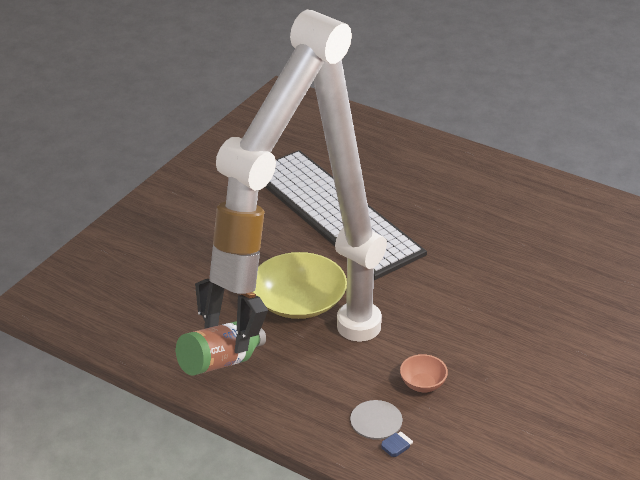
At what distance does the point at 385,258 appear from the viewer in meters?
2.528

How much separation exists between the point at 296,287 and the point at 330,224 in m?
0.192

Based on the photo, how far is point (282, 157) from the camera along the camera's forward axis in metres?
2.799

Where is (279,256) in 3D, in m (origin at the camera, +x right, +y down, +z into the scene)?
(-0.077, 0.032, 2.485)

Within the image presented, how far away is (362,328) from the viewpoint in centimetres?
234.2

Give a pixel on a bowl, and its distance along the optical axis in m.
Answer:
(300,284), 2.482 m

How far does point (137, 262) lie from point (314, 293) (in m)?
0.360

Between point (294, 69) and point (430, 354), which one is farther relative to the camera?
point (430, 354)

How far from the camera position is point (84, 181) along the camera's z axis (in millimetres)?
4099

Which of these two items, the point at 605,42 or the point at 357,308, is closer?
the point at 357,308

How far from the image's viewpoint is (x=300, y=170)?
2.760 meters

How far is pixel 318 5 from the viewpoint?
5.005 m

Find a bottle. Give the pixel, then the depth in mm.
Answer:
[213, 348], 1995 mm

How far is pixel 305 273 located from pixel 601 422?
631 millimetres

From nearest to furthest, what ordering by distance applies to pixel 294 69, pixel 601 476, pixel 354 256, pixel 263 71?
pixel 294 69 → pixel 601 476 → pixel 354 256 → pixel 263 71

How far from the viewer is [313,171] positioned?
2.755 m

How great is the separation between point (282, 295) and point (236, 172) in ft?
1.831

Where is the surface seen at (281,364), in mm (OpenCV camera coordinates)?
(-69, 222, 2317)

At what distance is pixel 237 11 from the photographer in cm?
496.8
